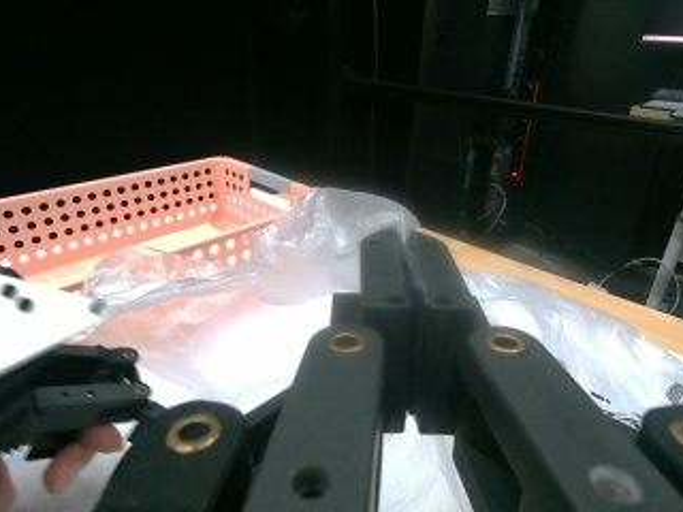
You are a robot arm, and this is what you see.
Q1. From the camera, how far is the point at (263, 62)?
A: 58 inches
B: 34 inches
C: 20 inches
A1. A

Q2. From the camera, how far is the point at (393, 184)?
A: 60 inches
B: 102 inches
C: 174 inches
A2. A

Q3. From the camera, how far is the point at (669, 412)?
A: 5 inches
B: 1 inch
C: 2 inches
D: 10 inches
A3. C

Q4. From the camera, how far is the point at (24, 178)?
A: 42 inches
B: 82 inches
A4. A

